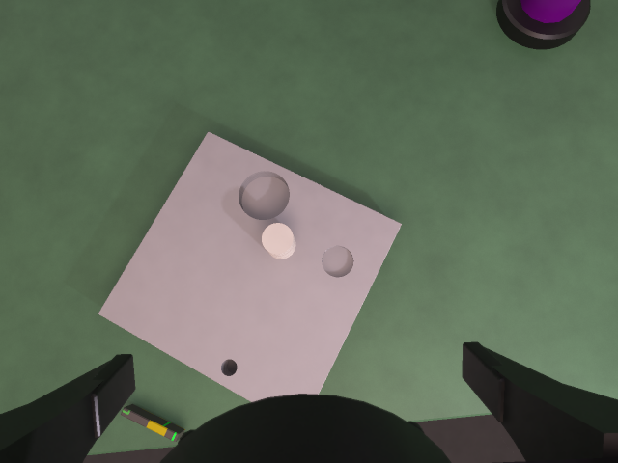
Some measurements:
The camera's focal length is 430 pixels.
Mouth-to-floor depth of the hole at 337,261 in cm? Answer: 0.5
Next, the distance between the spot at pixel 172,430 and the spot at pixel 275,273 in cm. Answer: 16.4
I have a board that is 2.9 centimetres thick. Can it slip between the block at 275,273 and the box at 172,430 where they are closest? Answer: yes
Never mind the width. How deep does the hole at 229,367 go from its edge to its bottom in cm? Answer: 2.2
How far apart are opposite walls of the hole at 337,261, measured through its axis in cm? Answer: 2.9
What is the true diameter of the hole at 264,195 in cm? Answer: 4.9
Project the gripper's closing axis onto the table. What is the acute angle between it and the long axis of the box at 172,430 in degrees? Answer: 25
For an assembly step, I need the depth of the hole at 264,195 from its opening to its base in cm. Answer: 1.5
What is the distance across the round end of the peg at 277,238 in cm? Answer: 2.7
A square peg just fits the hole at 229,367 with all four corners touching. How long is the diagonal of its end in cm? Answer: 1.4
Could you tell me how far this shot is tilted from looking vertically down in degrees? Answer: 13
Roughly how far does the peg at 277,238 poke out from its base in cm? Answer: 2.9
